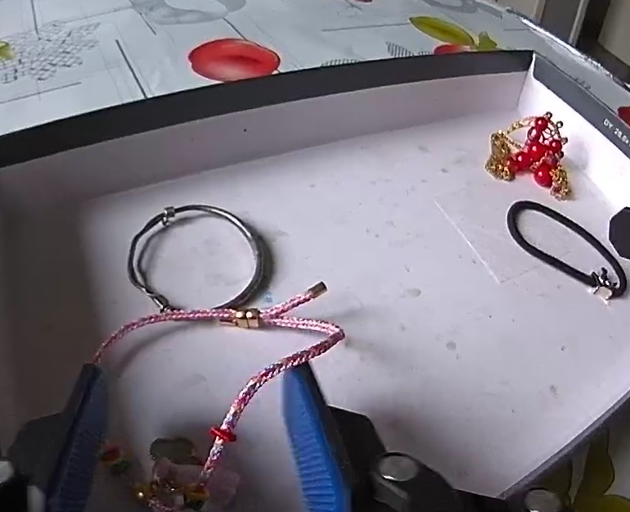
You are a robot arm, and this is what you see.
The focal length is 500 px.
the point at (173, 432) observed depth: 13 centimetres
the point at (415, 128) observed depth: 25 centimetres
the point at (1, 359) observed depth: 12 centimetres
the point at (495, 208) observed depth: 22 centimetres
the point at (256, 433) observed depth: 14 centimetres
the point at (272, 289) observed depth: 17 centimetres
